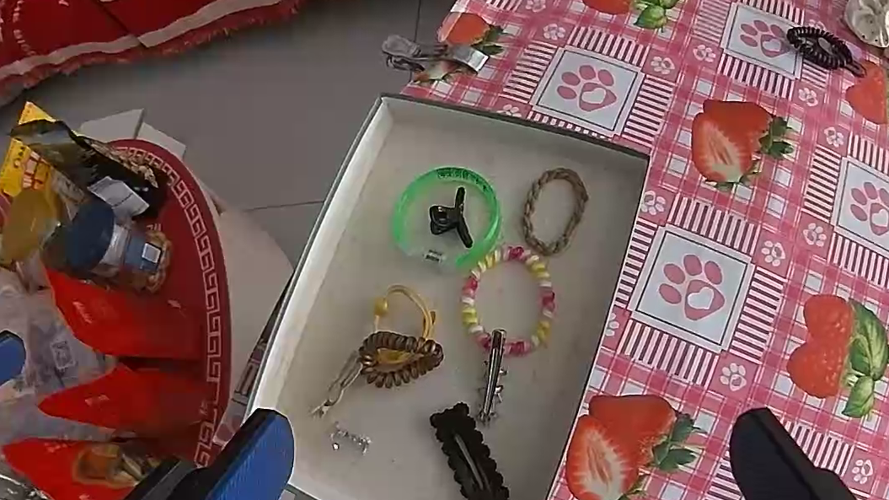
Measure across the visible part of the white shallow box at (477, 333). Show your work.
True size: about 21.4 cm
Endpoints: (296, 271), (588, 372)
Size in pixels = sqrt((588 - 296)^2 + (372 - 271)^2) = 309 px
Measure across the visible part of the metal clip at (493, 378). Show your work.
True size: about 6.3 cm
Endpoints: (487, 424), (501, 330)
Size in pixels = sqrt((501 - 487)^2 + (424 - 330)^2) = 95 px
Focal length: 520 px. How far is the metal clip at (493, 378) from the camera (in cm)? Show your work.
Distance from the camera = focal length * true size / size in pixels = 520 * 6.3 / 95 = 34.5 cm
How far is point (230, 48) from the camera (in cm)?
116.3
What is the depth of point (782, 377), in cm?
31.9
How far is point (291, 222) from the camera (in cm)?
101.4
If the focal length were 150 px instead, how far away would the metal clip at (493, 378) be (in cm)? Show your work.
Distance from the camera = focal length * true size / size in pixels = 150 * 6.3 / 95 = 9.9 cm
